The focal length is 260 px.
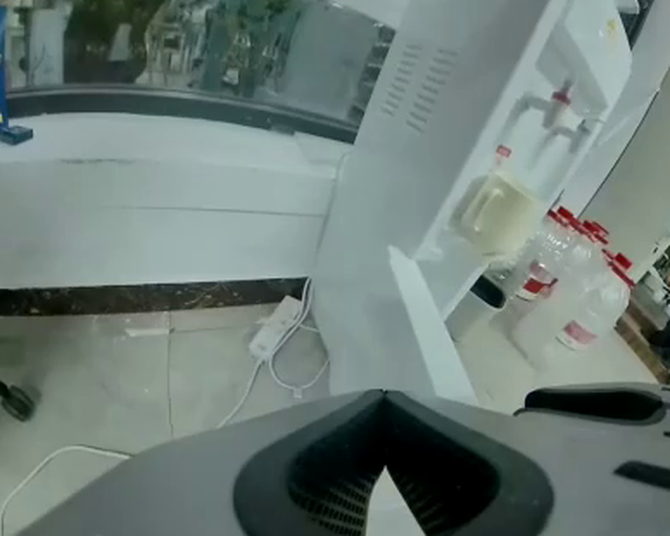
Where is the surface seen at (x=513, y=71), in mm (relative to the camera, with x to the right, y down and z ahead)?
(174, -206, 189)

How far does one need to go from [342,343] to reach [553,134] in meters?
0.553

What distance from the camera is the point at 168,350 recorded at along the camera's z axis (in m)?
0.548

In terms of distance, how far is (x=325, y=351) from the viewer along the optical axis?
2.120 feet

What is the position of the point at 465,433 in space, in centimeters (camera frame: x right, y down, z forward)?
(3.9, 5.2, 6.6)

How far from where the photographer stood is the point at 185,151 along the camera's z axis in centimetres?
44.9

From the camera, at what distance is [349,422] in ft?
0.274

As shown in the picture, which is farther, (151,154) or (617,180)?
(617,180)

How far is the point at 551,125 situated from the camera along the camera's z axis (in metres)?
0.228

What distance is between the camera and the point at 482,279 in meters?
0.829

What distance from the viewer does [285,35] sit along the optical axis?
590 mm

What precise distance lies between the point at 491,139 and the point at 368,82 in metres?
0.680

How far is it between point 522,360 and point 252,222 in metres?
1.008

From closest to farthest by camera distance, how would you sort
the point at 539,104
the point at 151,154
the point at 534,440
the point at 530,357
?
the point at 534,440
the point at 539,104
the point at 151,154
the point at 530,357

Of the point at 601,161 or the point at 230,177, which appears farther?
the point at 601,161

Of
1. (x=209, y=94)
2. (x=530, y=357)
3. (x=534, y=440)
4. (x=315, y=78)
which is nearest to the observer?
(x=534, y=440)

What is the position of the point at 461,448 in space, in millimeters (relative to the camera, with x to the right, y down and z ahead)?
(34, 53, 60)

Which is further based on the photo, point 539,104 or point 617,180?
point 617,180

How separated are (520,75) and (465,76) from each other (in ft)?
0.229

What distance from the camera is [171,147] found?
1.463 ft

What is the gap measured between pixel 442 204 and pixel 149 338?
666mm

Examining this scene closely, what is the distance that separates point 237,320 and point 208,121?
0.509 m

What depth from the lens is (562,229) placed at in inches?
28.59
